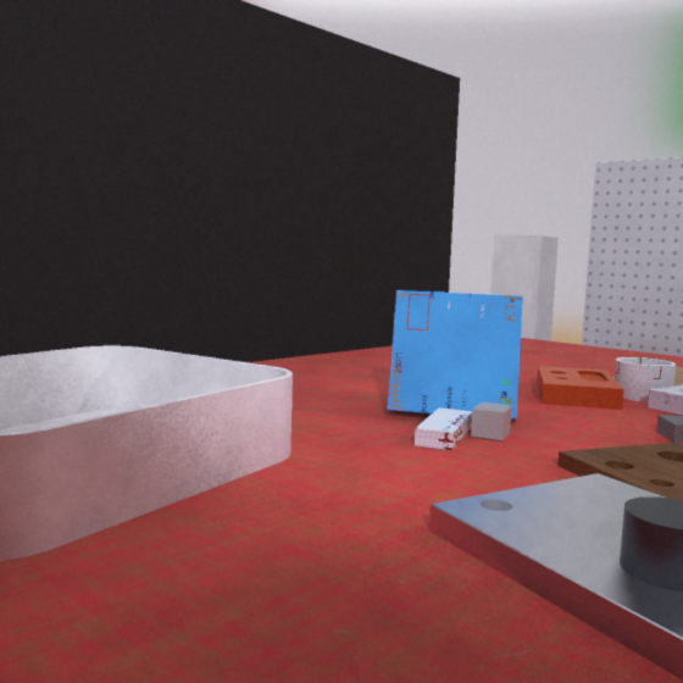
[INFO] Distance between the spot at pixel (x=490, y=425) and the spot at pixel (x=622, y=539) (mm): 217
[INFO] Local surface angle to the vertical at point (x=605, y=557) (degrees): 90
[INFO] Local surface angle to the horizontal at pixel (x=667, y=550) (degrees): 90
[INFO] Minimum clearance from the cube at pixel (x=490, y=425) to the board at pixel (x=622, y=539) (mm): 105
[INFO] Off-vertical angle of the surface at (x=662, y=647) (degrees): 0
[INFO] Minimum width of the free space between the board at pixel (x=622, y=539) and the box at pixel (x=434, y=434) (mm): 97
